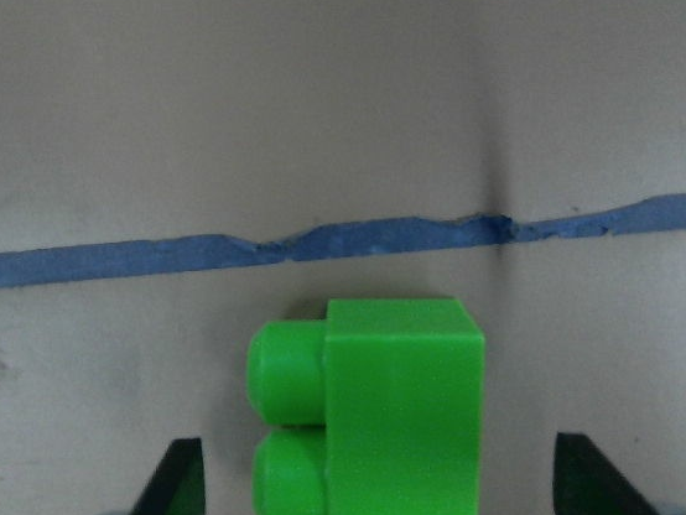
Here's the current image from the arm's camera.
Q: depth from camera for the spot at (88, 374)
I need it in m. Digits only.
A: 0.173
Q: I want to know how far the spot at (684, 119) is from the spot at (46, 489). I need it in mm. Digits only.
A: 220
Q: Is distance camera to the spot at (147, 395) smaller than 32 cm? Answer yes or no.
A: yes
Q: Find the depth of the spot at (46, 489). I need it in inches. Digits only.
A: 7.1
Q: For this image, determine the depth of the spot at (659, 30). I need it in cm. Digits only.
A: 15.5
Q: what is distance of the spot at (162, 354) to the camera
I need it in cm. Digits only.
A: 17.2
